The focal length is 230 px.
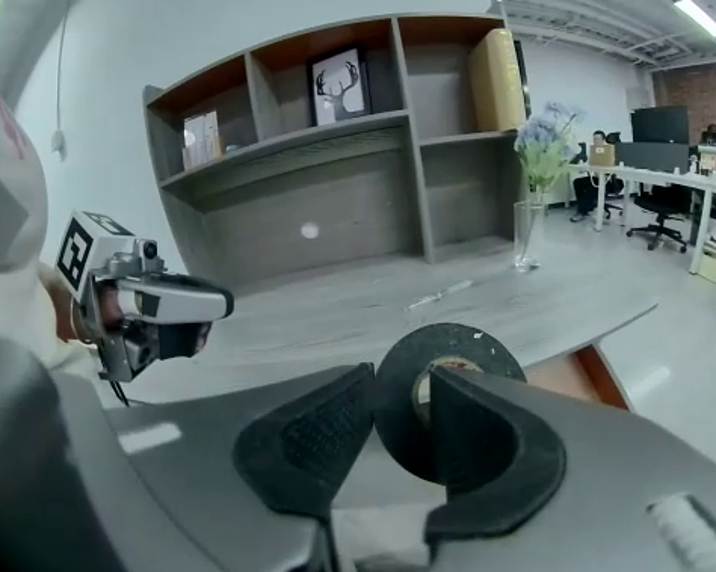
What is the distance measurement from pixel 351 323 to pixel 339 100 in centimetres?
48.3

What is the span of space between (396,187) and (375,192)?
0.057 meters

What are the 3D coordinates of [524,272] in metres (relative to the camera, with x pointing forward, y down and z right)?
(0.371, -0.019, 0.324)

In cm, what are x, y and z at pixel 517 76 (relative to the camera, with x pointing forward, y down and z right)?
(26.8, -41.9, 30.2)

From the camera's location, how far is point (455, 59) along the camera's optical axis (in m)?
0.370

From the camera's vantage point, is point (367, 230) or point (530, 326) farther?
point (367, 230)

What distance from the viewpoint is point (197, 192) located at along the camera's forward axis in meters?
0.578

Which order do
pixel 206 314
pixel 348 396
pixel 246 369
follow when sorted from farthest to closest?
1. pixel 246 369
2. pixel 206 314
3. pixel 348 396

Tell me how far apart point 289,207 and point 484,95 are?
1.894 ft

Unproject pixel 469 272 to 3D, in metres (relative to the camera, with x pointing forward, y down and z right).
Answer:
(0.434, -0.025, 0.228)

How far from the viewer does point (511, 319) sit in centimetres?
28.6

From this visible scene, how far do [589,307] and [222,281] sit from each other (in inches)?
35.03

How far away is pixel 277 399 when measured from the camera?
0.069 meters

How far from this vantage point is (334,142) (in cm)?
49.4

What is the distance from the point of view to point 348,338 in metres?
0.359

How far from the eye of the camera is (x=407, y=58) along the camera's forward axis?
38.7 centimetres

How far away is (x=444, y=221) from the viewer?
581 millimetres

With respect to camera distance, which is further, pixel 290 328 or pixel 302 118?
pixel 302 118

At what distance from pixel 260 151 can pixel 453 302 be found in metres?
0.508

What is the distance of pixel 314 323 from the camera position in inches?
16.56

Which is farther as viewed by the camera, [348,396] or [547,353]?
[547,353]

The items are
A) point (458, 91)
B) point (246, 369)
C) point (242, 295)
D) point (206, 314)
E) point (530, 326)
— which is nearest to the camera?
point (206, 314)

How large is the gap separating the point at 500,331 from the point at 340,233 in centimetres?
47.9
